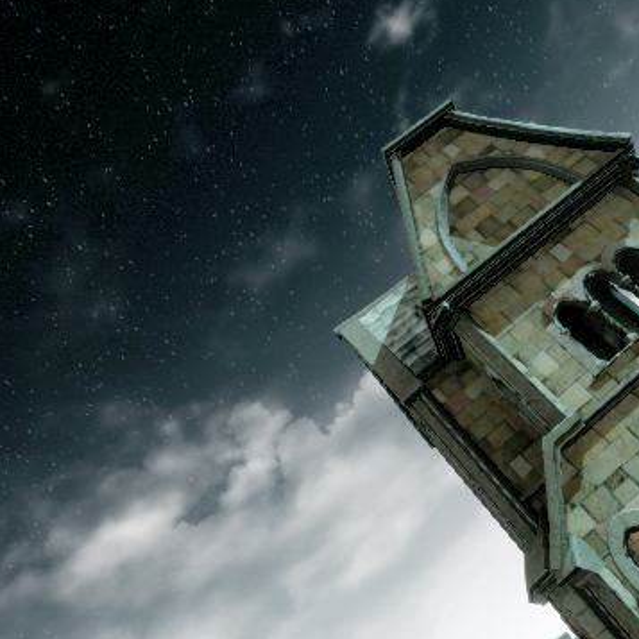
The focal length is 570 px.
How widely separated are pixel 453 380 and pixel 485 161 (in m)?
5.92

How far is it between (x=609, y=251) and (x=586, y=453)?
485 centimetres

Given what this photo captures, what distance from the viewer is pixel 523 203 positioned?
14.1 m

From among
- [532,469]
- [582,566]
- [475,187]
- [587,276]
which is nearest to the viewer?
[582,566]

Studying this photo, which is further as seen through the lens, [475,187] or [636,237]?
[475,187]

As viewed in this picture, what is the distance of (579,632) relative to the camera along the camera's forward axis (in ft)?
47.6

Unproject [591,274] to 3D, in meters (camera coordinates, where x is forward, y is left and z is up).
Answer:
(12.55, -6.43, 1.06)

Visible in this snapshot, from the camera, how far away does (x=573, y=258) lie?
12.9 metres

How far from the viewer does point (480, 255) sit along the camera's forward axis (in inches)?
543

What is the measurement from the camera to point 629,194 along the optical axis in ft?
43.2

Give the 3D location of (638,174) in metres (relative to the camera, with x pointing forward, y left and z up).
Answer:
(13.26, -8.06, 3.64)

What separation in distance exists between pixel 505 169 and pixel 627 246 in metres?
3.86

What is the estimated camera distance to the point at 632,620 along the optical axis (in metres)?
9.41

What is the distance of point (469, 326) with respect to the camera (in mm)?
12927

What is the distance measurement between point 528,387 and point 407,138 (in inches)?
300

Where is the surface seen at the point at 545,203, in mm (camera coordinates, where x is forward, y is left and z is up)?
(13836, -5860, 2980)

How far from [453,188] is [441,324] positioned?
413 centimetres

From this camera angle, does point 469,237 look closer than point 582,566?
No

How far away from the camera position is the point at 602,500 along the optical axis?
412 inches

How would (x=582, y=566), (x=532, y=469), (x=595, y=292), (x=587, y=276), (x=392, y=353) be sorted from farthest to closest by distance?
(x=595, y=292), (x=392, y=353), (x=532, y=469), (x=587, y=276), (x=582, y=566)

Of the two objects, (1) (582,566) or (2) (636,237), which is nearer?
(1) (582,566)

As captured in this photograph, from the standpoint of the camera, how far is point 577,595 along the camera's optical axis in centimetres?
1155

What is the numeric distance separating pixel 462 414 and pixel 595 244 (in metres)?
5.39
